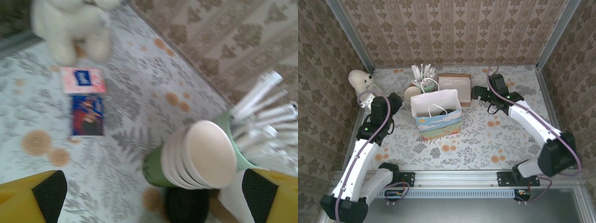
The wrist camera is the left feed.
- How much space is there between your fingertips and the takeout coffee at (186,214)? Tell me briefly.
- The Euclidean distance from the gripper fingertips to the takeout coffee at (186,214) is 0.29 meters.
